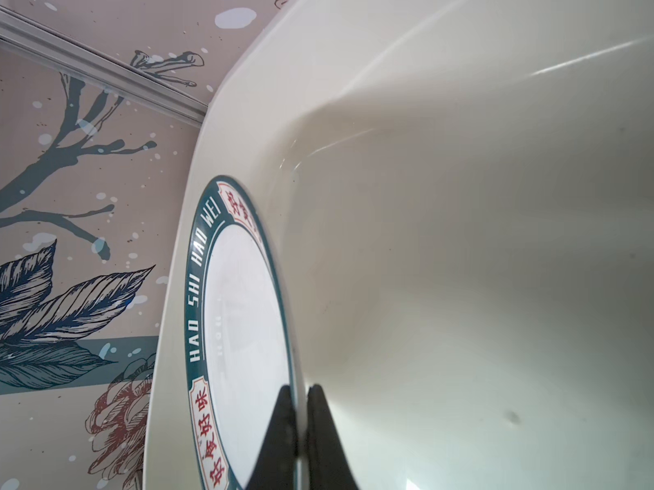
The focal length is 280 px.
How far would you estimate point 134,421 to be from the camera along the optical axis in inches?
21.40

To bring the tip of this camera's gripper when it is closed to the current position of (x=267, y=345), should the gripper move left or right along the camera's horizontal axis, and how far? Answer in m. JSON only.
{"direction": "left", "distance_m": 0.019}

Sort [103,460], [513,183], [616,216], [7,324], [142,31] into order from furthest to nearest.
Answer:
1. [103,460]
2. [7,324]
3. [142,31]
4. [513,183]
5. [616,216]

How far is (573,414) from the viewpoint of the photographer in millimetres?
110

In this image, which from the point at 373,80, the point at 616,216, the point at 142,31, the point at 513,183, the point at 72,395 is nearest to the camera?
the point at 616,216

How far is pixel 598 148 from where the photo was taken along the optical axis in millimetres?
112

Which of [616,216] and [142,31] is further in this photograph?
[142,31]

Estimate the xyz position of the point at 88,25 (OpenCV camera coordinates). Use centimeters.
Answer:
(-35.9, -30.9, 37.6)

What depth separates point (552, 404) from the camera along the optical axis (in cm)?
11.4

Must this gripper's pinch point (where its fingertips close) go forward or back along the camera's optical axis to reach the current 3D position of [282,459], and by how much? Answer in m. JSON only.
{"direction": "back", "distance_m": 0.030}

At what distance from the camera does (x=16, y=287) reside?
1.353ft

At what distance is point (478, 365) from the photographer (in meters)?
0.133

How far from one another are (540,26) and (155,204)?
0.611 m

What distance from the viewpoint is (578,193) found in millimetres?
115

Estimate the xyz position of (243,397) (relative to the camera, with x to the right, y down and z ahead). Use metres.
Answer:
(-0.049, 0.083, 0.157)

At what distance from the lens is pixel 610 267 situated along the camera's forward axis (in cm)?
10.7

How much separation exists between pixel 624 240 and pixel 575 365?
0.147 ft

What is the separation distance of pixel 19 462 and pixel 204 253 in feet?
2.007

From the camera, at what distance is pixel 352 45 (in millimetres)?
139

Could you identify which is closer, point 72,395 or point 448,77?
point 448,77

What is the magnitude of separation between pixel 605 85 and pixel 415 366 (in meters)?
0.134

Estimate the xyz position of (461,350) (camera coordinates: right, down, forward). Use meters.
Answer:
(0.063, 0.047, 0.138)

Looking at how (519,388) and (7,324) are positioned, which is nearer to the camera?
(519,388)

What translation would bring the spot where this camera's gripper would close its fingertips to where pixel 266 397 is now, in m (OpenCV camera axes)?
(-0.021, 0.023, 0.043)

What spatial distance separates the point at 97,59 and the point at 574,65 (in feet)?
2.059

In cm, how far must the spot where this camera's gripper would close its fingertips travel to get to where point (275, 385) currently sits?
4.0

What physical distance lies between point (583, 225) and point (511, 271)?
0.094ft
